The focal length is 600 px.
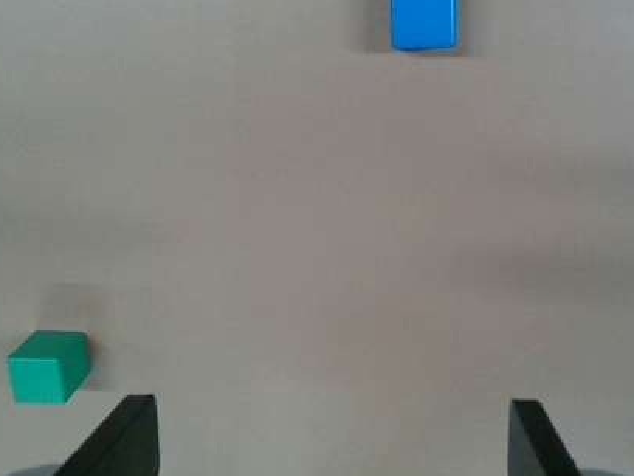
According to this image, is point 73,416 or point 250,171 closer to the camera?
point 250,171

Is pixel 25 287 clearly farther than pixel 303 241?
Yes

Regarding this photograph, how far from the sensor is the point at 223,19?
502mm

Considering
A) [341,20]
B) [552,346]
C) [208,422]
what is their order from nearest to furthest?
[341,20] < [552,346] < [208,422]

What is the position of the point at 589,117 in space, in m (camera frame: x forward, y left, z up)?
(0.497, -0.239, 0.106)

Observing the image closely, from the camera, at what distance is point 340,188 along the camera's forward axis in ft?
1.785

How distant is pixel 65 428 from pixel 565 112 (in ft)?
1.946

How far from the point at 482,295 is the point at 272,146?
243 millimetres

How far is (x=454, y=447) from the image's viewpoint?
0.632 metres

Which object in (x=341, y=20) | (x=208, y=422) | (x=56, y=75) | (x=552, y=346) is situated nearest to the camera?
(x=341, y=20)

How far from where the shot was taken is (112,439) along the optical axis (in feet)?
0.441

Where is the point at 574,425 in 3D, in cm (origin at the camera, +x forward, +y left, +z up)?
(60.9, -26.7, -19.4)

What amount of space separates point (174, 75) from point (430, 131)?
22.7 cm

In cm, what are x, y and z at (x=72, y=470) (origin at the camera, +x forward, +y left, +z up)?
(12.5, 4.7, -4.5)

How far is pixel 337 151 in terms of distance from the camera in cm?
53.2

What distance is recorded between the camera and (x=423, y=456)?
641 mm

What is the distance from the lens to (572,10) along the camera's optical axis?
468 mm

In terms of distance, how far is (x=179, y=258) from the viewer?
1.922ft

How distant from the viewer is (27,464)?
69.2cm

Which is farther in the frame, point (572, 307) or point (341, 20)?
point (572, 307)

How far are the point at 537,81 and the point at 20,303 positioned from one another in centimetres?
53.1

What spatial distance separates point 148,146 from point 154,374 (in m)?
0.236

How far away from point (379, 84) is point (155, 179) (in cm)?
22.0
